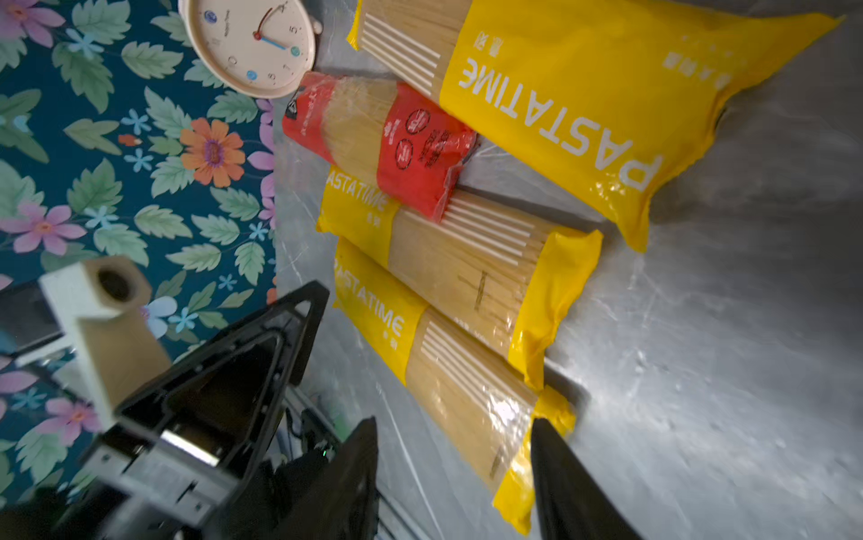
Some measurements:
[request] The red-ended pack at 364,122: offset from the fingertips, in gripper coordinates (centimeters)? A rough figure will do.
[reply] It's 7 cm left, 7 cm up and 23 cm forward.
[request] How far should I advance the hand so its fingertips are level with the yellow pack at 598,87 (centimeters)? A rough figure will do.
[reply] Around 9 cm to go.
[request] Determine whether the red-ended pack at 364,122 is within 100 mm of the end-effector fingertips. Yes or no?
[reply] No
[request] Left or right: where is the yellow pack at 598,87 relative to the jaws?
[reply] It's right for the yellow pack at 598,87.
